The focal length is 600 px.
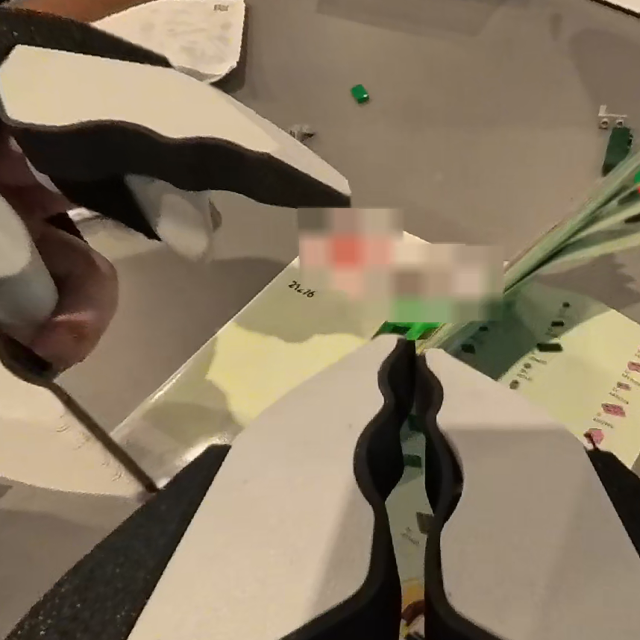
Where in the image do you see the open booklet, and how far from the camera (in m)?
[573, 353], 0.244 m

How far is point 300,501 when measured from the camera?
0.084 m

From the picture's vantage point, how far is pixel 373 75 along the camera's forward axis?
43.1cm

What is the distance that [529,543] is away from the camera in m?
0.072

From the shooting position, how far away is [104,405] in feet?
0.980

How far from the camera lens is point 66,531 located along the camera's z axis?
0.847ft

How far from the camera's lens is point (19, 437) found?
0.116 metres

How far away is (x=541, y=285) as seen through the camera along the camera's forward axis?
27.4 centimetres

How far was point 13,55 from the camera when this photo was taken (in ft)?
0.566
